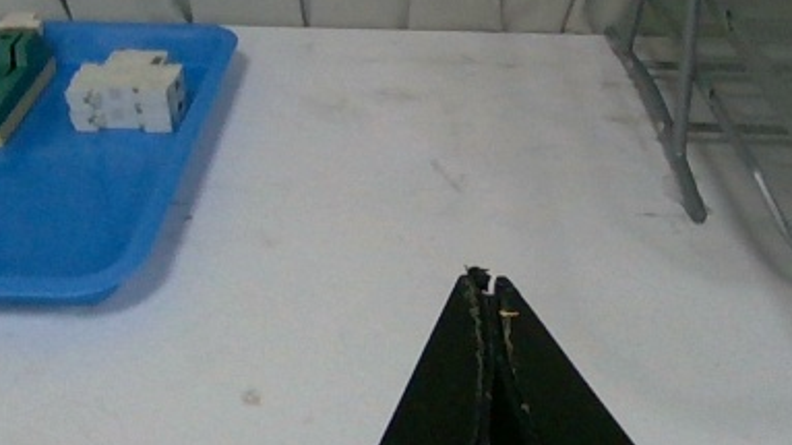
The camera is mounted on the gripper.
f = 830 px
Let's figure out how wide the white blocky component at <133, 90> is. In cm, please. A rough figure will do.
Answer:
8
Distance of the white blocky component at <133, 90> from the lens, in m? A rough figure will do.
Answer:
0.58
